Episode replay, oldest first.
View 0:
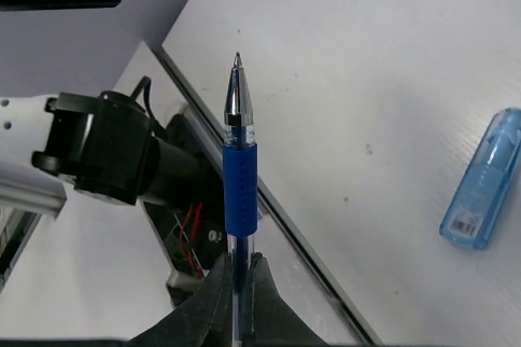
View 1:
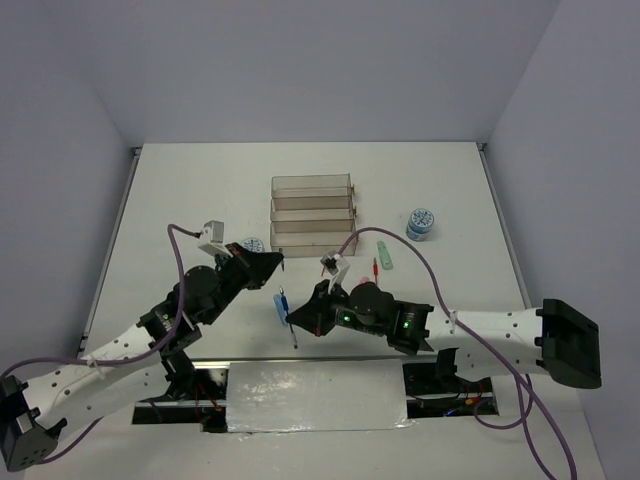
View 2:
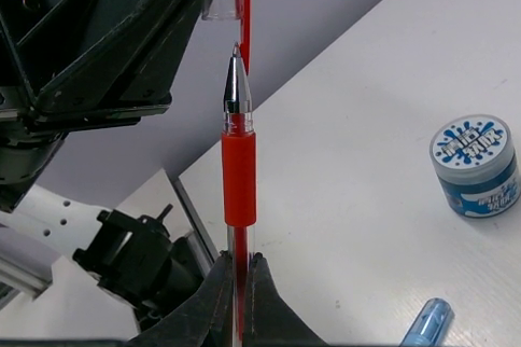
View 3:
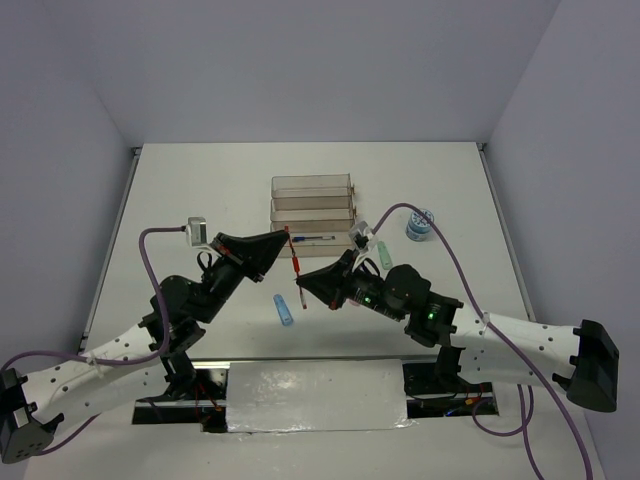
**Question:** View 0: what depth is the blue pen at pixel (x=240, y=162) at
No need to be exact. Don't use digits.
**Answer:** One hundred twenty-four millimetres.

